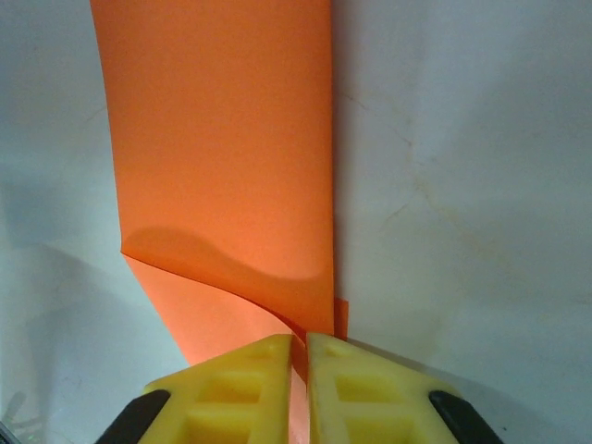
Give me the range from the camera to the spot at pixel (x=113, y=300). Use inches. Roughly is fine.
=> roughly 6in
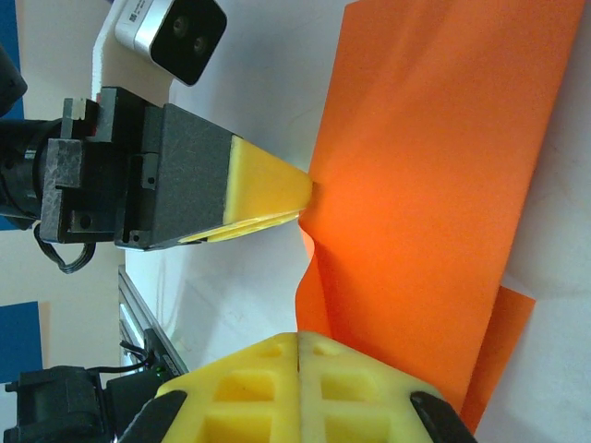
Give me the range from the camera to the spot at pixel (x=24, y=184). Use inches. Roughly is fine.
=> roughly 7in
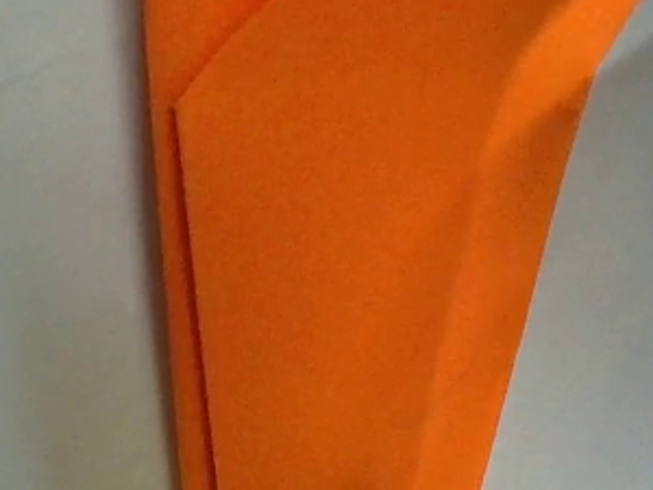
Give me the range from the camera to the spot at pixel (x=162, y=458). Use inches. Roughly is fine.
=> roughly 3in
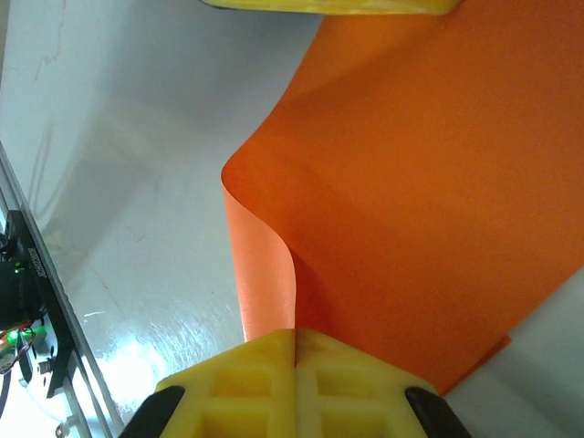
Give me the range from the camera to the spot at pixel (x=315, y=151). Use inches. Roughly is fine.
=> roughly 5in
